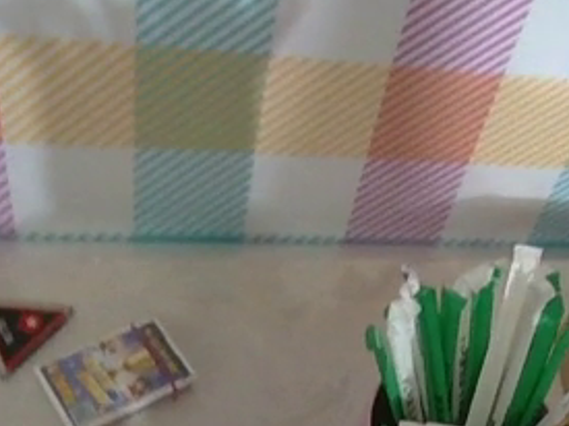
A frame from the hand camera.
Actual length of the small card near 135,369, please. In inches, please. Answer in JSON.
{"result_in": 3.4}
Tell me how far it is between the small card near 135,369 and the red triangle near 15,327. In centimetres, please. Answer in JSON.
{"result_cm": 9.0}
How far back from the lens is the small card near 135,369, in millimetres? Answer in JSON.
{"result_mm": 540}
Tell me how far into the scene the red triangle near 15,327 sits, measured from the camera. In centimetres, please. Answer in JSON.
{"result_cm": 55.0}
